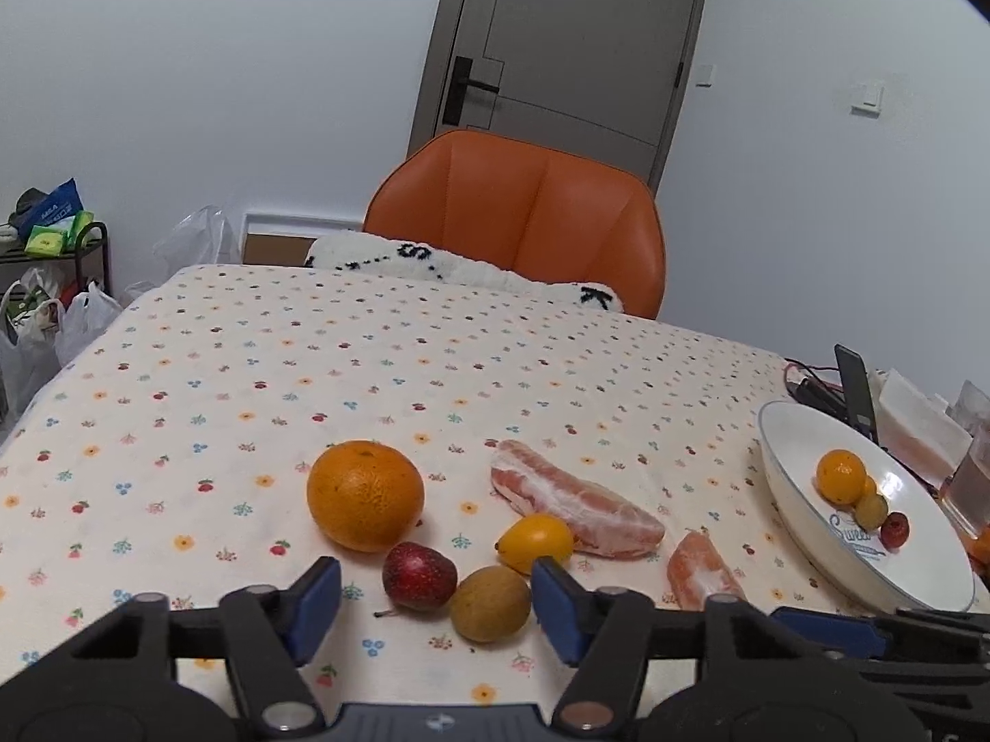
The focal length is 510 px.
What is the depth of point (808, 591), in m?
0.209
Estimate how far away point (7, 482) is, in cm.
16.5
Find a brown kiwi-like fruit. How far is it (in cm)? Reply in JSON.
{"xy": [490, 603], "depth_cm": 15.7}
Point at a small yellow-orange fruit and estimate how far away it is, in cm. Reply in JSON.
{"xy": [536, 540], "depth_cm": 18.6}
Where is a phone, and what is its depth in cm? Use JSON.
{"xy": [853, 390], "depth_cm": 38.6}
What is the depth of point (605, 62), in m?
1.247
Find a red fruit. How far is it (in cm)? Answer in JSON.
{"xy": [420, 578], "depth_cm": 15.8}
